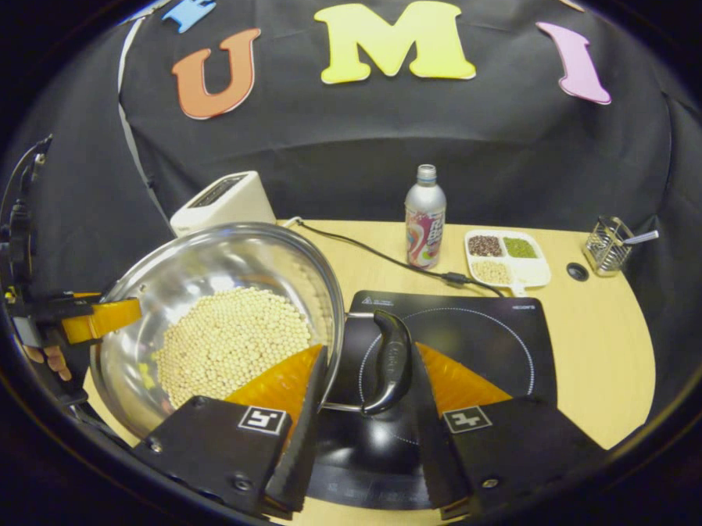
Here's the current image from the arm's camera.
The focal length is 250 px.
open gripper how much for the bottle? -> about 0.061 meters
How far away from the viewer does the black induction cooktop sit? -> about 0.267 meters
